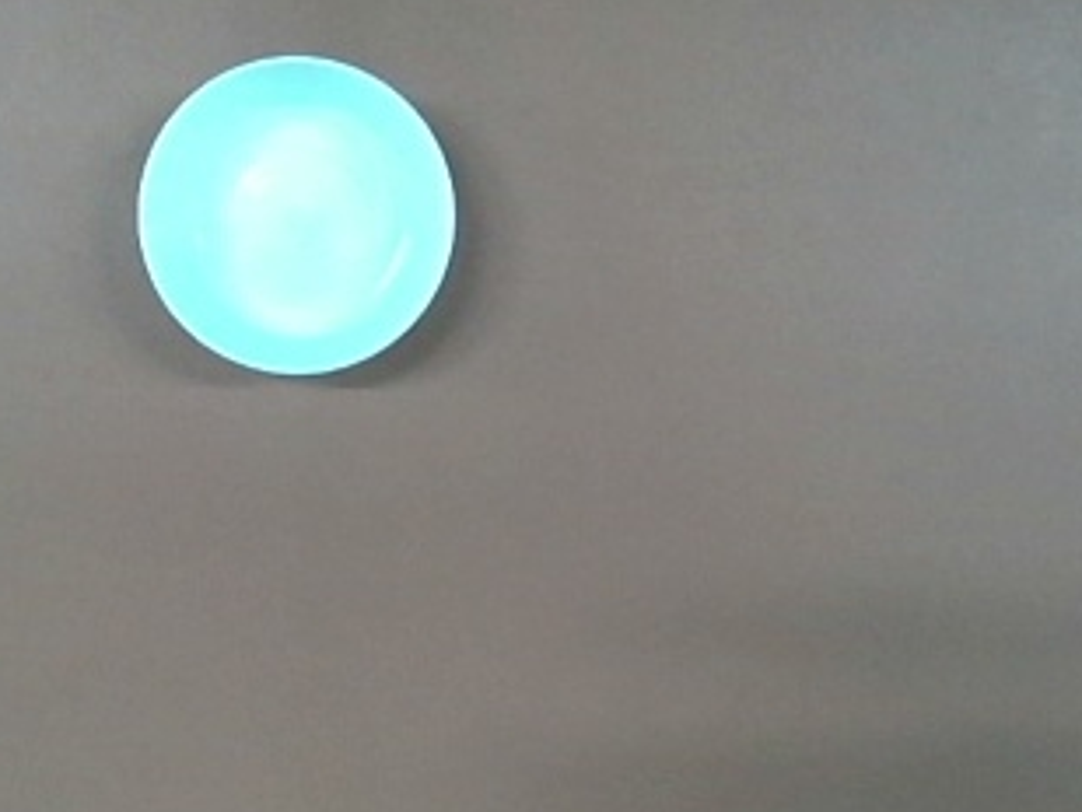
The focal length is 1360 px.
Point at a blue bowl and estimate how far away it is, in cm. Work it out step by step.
Pixel: (295, 218)
Endpoints: (297, 57), (297, 376)
Size in the image = 376 - 57 = 319 px
Actual size: about 12.3 cm
Distance from the camera = focal length * actual size / size in the image = 1360 * 12.3 / 319 = 52.4 cm
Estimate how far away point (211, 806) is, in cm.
58.1
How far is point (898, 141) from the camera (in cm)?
55.1
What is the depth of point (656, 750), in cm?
57.6
